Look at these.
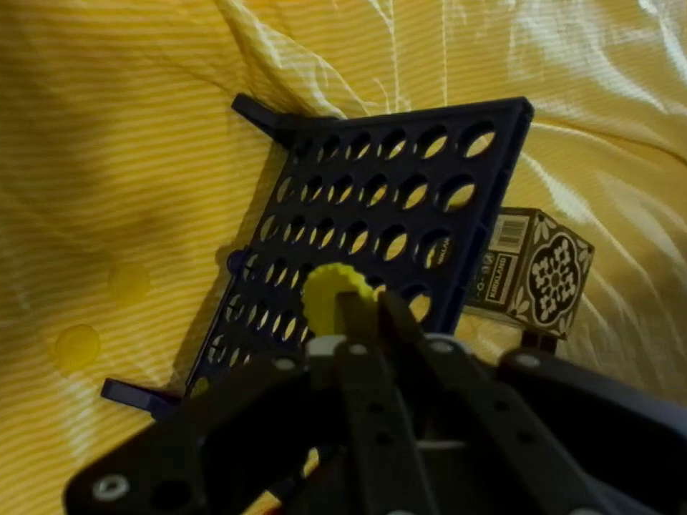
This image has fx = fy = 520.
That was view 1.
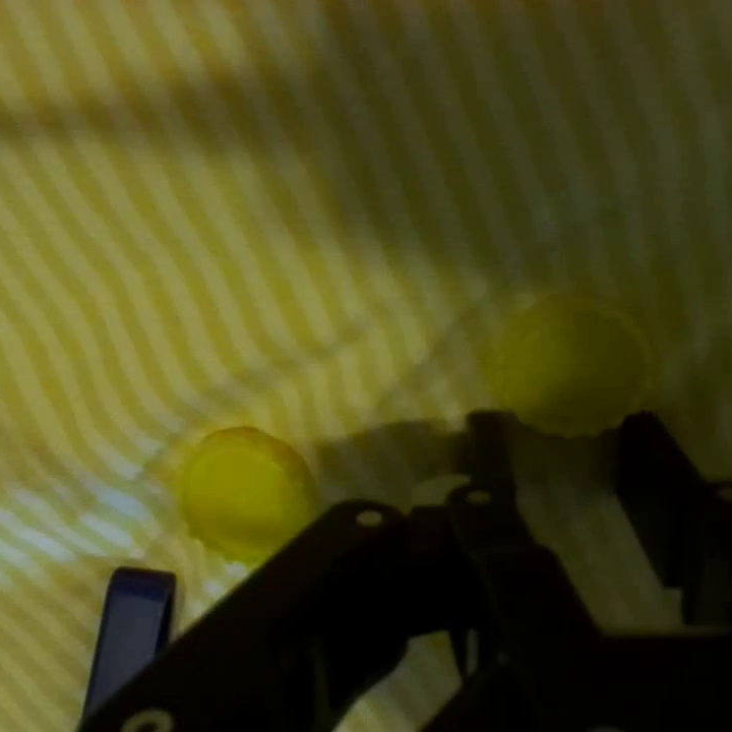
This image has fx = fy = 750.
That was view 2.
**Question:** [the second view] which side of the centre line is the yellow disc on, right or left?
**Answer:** right

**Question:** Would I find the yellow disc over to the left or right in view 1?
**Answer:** left

